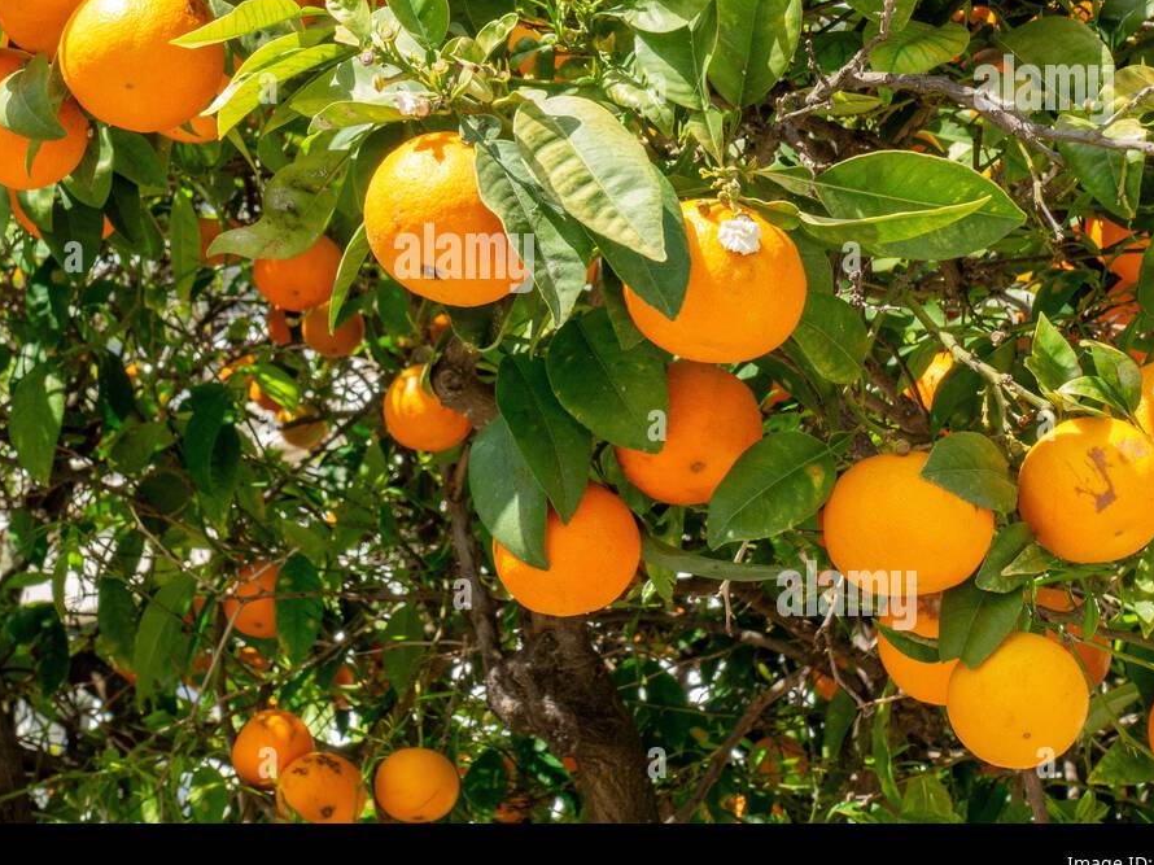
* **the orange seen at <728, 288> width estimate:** 2.8 inches
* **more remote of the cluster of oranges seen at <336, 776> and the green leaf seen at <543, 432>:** The cluster of oranges
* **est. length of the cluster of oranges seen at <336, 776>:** 6.1 inches
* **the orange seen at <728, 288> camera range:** 40.9 inches
